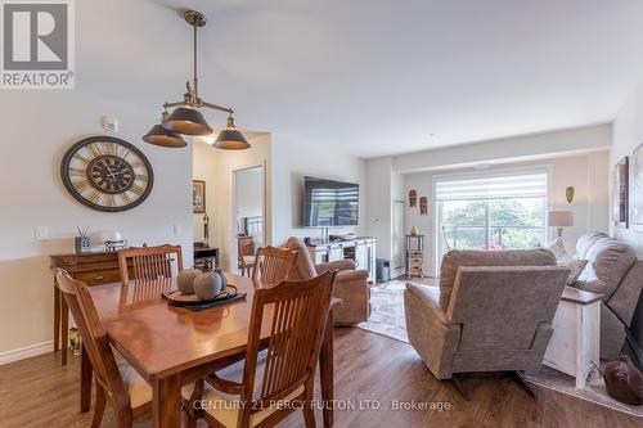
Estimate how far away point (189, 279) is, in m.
1.866
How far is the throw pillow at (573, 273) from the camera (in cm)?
253.8
